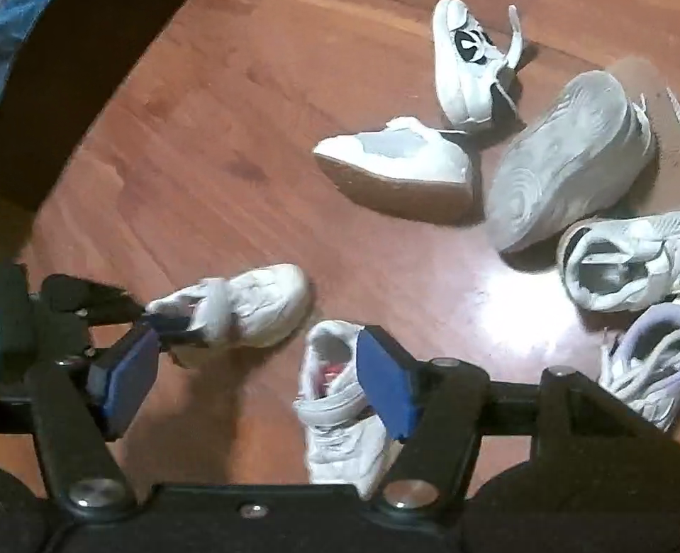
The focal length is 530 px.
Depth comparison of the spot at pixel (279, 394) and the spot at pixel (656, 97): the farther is the spot at pixel (279, 394).
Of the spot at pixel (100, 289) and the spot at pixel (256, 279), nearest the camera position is the spot at pixel (100, 289).
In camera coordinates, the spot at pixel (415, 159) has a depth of 18 inches.
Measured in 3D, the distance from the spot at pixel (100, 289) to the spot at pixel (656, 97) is 20 inches.
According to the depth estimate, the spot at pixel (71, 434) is 3 inches from the camera.
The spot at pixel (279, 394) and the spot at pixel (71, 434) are 18 inches apart.
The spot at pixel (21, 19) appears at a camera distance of 28 inches.
